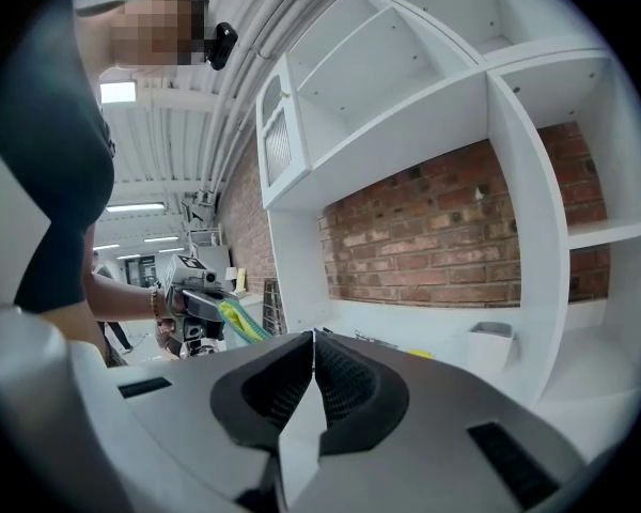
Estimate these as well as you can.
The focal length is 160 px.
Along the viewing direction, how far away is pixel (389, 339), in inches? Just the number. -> 17.8
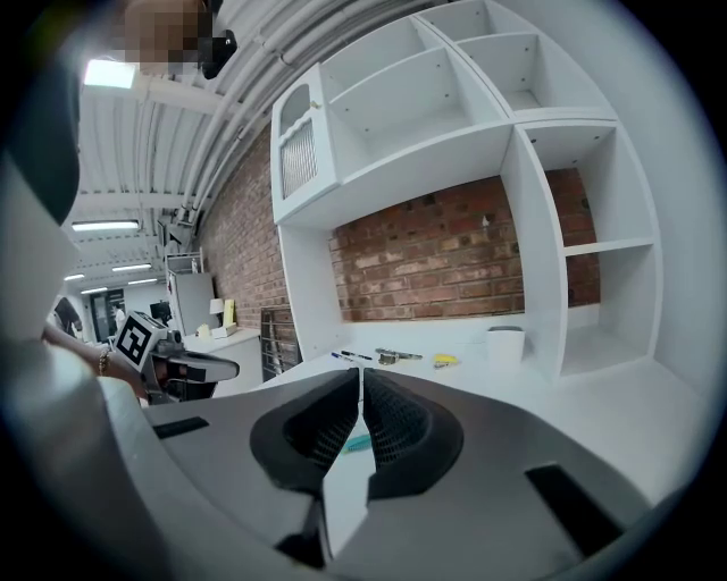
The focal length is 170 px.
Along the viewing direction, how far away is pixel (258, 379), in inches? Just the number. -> 44.9
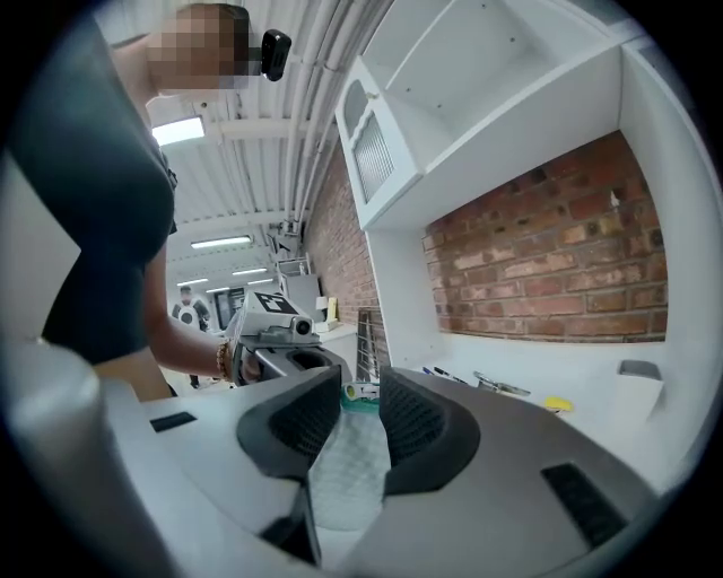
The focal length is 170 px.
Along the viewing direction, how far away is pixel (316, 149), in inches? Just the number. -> 55.7
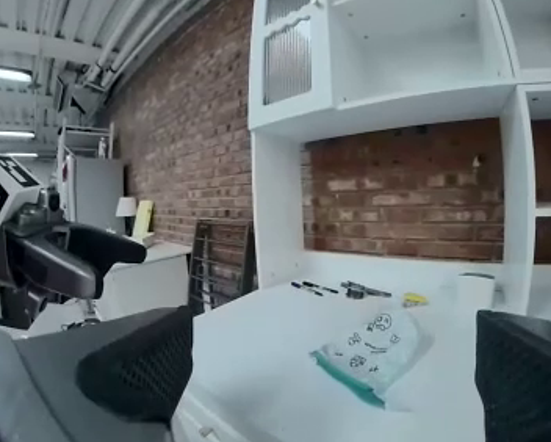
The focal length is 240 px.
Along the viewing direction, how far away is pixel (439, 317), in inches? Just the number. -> 17.5
